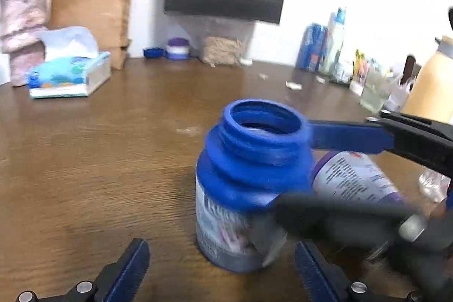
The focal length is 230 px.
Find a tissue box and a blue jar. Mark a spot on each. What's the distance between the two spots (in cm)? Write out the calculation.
Tissue box: at (61, 76), depth ~ 26.3 cm
Blue jar: at (256, 154), depth ~ 9.1 cm
Offset in the image plane ~ 30.6 cm
Depth offset = 26.3 - 9.1 = 17.2 cm
Distance = sqrt(offset in the image plane**2 + depth offset**2) = sqrt(30.6**2 + 17.2**2) = 35.1 cm
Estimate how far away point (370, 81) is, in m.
0.427
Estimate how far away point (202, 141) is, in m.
0.252
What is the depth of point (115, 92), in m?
0.321
